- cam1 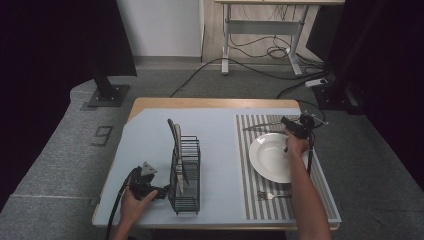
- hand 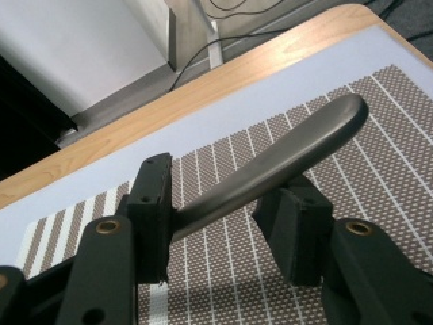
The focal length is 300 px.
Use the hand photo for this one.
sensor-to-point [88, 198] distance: 236 mm
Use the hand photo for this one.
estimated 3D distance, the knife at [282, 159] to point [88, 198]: 199 mm
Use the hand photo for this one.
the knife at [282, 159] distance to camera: 82 mm
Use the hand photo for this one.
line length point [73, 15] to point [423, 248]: 1714 mm
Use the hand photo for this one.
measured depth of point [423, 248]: 121 mm
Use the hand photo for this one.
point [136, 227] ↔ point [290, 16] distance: 1631 mm
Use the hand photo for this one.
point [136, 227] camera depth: 76 mm
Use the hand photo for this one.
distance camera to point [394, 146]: 150 mm
